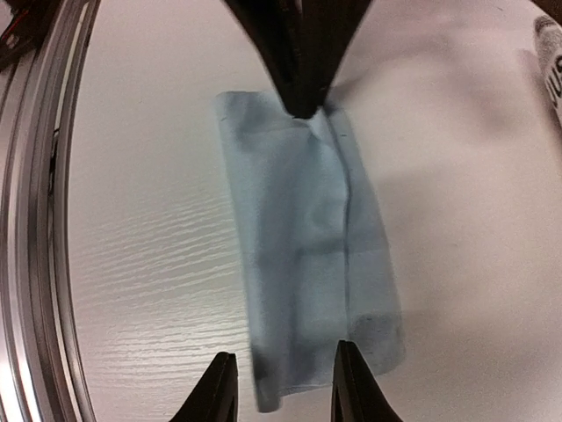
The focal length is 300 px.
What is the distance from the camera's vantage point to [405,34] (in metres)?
0.155

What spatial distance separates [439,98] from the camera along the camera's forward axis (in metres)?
0.141

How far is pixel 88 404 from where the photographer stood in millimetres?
127

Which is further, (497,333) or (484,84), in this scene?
(484,84)

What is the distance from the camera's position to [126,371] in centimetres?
12.0

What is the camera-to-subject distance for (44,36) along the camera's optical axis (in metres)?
0.182

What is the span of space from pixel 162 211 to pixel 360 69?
0.419 ft

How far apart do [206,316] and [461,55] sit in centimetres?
20.7

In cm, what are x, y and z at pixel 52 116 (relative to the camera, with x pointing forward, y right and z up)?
(17.2, -16.3, 7.0)

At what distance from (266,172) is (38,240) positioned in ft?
0.495

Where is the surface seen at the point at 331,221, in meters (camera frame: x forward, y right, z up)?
(0.129, 0.024, -0.004)

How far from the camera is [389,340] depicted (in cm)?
11.3

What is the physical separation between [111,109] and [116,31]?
8.4 cm

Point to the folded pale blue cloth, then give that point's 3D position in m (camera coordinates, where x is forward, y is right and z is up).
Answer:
(303, 264), at (0.126, 0.012, -0.022)

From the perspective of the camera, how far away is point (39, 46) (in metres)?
0.180

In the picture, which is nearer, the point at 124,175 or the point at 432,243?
the point at 432,243

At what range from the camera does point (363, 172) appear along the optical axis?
0.134m
